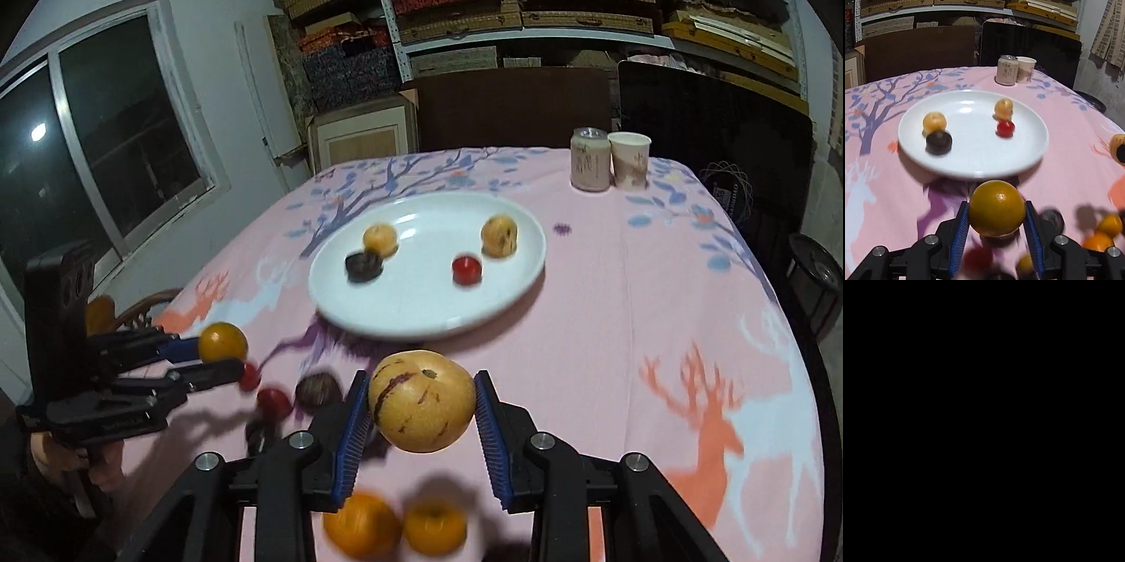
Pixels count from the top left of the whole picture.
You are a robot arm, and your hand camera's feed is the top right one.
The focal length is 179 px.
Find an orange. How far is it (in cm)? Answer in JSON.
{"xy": [997, 208], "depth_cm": 9.8}
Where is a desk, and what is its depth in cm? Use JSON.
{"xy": [853, 180], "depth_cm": 21.0}
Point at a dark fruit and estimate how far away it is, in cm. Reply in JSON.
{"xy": [939, 143], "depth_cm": 25.0}
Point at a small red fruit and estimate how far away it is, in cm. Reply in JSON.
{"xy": [1006, 128], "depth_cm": 30.4}
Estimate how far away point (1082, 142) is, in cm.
35.1
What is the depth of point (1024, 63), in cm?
49.8
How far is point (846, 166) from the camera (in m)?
0.223
